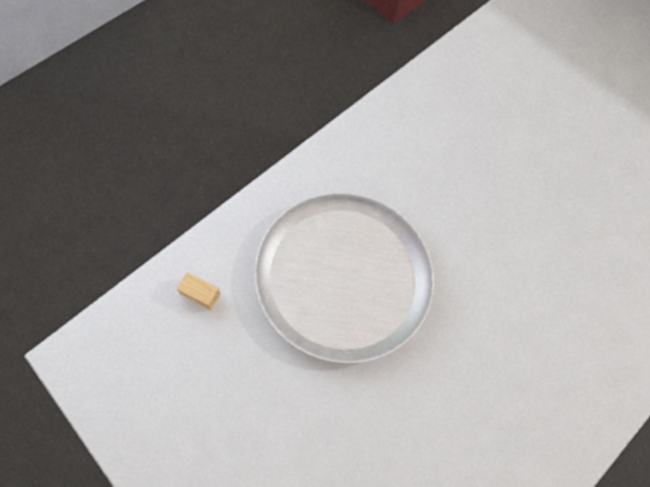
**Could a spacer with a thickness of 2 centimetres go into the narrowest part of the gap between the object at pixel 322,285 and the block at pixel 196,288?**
yes

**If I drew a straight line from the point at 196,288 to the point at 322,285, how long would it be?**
~15 centimetres

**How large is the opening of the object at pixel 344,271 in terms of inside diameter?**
~20 centimetres

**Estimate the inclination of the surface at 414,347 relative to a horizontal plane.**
~0°

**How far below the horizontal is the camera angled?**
~67°

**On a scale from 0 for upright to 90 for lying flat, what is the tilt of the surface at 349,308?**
~90°

